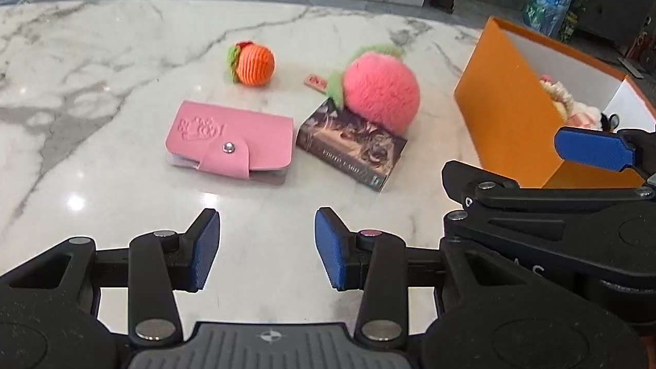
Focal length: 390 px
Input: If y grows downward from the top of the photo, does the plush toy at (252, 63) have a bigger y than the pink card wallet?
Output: no
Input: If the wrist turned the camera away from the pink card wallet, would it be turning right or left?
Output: right
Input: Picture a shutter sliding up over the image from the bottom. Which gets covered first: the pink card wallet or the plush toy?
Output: the pink card wallet
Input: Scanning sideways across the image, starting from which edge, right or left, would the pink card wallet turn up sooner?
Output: left
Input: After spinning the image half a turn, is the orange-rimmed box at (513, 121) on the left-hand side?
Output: yes
